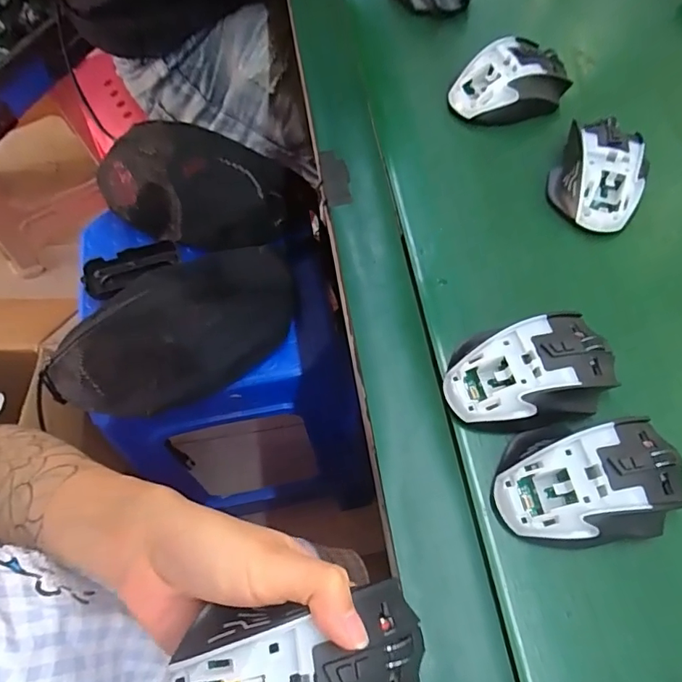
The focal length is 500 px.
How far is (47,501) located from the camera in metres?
0.275

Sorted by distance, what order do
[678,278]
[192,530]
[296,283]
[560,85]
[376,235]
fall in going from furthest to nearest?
[678,278] → [296,283] → [560,85] → [376,235] → [192,530]

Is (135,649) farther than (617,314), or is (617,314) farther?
(617,314)

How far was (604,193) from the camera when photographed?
1.322ft

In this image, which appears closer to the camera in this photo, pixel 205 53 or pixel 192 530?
pixel 192 530

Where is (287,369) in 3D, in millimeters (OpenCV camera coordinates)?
(-60, 35, 565)

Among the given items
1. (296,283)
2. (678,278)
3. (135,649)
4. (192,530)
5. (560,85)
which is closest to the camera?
(192,530)

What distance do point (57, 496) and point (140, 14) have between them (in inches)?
26.53

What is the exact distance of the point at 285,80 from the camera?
74.0cm

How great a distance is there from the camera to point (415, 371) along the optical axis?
0.333m

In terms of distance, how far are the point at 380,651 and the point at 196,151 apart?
0.560 m

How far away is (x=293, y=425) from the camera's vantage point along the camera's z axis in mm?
1145

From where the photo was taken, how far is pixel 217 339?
528 millimetres

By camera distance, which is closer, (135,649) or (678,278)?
(135,649)

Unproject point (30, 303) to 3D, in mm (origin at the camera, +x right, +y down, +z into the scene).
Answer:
(-559, -64, 935)

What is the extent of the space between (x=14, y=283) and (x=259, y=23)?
1047 millimetres

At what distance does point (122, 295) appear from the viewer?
52.9 cm

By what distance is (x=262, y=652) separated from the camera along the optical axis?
0.188 m

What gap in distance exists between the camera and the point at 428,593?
0.262 m

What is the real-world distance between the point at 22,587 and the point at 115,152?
57.3cm

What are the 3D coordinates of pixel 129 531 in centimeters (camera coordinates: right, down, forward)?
(-9.7, 8.8, 22.7)

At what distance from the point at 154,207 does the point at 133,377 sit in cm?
22.2

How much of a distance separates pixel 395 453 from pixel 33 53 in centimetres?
105.7
